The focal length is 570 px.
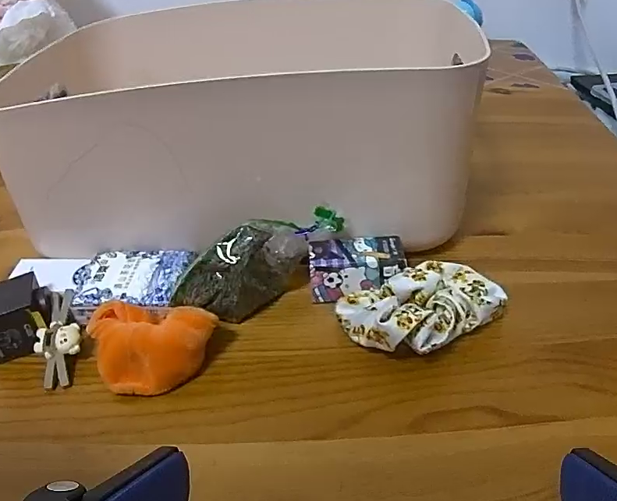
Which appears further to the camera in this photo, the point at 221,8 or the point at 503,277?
the point at 221,8

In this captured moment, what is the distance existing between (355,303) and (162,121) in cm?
13.1

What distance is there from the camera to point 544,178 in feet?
1.342

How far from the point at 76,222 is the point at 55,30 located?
0.452 metres

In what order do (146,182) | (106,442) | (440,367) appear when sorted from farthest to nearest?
(146,182) > (440,367) > (106,442)

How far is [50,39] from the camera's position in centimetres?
64.3

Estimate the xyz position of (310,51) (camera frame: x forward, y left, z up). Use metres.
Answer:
(0.453, 0.002, 0.161)

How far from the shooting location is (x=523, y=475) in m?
0.215

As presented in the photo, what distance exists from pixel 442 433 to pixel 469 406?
2.1 cm

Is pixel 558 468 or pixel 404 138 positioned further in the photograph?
pixel 404 138

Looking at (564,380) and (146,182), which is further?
(146,182)

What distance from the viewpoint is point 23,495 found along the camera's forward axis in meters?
0.225

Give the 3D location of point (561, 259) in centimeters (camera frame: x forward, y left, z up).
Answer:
(32.9, -15.2, -0.3)

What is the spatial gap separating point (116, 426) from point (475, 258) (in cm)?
22.0

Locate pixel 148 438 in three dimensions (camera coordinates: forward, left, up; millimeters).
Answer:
(249, 74, -83)

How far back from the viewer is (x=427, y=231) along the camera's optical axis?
0.321m

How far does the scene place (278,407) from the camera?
0.846 feet

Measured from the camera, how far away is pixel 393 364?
0.897ft

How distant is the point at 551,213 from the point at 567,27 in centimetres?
49.8

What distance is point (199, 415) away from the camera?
25.8cm

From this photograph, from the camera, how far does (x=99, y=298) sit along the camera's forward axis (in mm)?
298

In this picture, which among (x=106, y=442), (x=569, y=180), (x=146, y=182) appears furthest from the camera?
(x=569, y=180)

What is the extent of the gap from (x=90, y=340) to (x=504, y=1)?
677 millimetres
